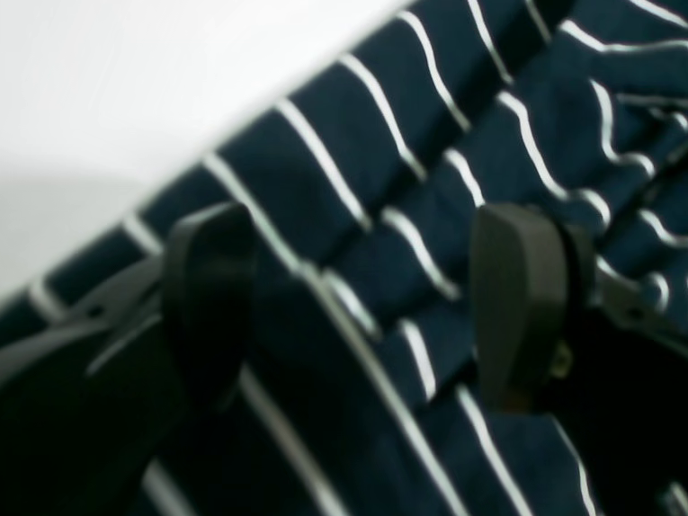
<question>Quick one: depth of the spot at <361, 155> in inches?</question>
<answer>about 6.0 inches</answer>
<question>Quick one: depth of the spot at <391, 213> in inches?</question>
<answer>about 6.1 inches</answer>
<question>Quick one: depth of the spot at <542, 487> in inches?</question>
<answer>about 6.9 inches</answer>
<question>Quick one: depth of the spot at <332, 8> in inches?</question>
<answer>about 6.0 inches</answer>
